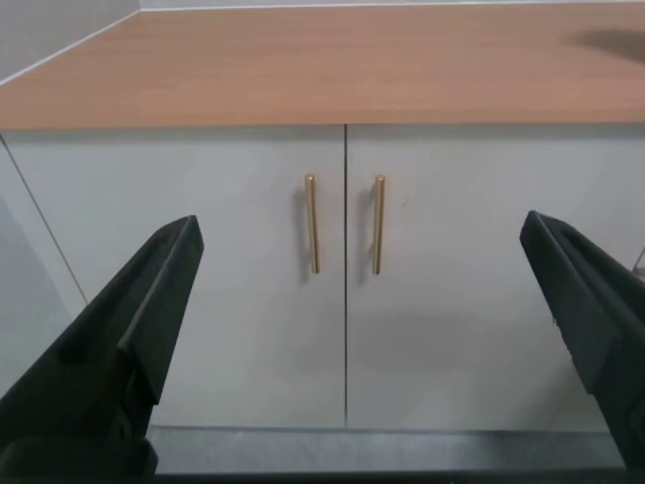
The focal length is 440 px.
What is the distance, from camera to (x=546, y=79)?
0.530 meters

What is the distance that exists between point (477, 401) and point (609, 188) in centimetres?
47.4

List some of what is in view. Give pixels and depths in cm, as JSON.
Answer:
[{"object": "cupboard doors", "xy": [239, 269], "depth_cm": 62.7}]

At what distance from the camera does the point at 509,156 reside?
1.637 ft

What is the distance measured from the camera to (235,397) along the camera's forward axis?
2.744 feet

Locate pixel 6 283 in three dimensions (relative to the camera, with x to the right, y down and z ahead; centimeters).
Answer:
(-41.6, 5.4, 58.2)

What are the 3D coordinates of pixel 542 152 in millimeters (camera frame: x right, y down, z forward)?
(250, -102, 493)

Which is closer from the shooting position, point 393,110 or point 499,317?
point 393,110

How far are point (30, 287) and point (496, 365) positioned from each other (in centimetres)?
73.8

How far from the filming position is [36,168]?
0.543 m

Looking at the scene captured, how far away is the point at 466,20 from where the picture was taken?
2.632 ft

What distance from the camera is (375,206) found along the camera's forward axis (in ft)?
1.698

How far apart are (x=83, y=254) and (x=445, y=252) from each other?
1.658ft

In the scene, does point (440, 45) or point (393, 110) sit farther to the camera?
point (440, 45)

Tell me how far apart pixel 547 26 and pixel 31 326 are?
960 millimetres

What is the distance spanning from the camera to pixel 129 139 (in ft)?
1.673

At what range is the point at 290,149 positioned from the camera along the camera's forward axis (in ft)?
1.662

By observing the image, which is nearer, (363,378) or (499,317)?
(499,317)
